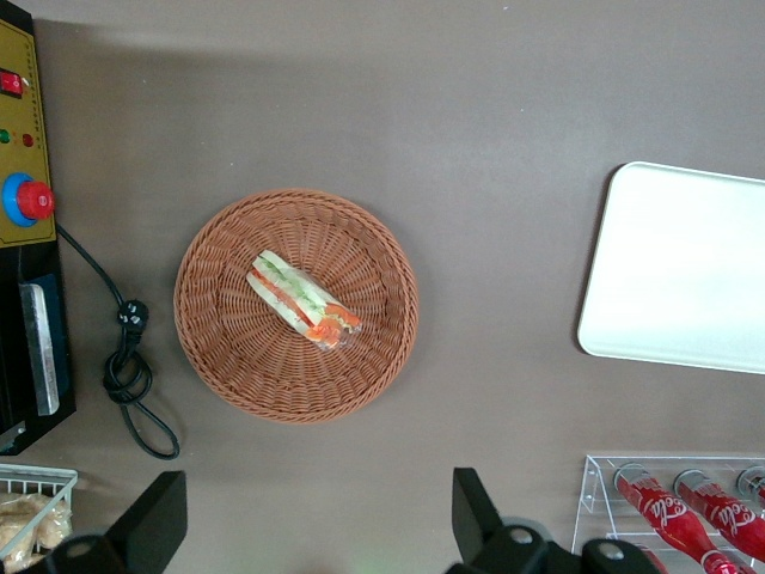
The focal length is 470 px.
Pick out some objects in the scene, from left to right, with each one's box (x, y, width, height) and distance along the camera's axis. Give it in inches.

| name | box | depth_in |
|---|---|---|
| white plastic basket | [0, 464, 78, 96] | 24.0 |
| bagged bread | [25, 494, 47, 55] | 22.8 |
| round wicker basket | [175, 189, 243, 234] | 23.7 |
| wrapped sandwich | [246, 250, 115, 99] | 20.8 |
| clear plastic bin | [571, 456, 194, 118] | 27.2 |
| white rectangular tray | [579, 163, 186, 210] | 25.0 |
| red soda bottle | [614, 463, 122, 111] | 23.0 |
| red soda bottle | [674, 470, 91, 91] | 22.8 |

